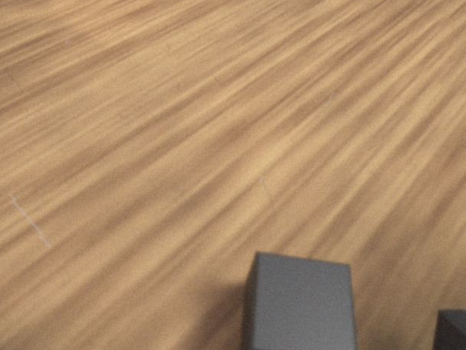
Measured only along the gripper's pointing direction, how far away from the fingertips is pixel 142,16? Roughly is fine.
about 11 cm
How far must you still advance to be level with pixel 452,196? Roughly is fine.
about 5 cm
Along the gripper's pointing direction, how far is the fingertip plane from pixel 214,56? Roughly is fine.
about 9 cm
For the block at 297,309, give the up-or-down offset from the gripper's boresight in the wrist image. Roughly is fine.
1 cm up
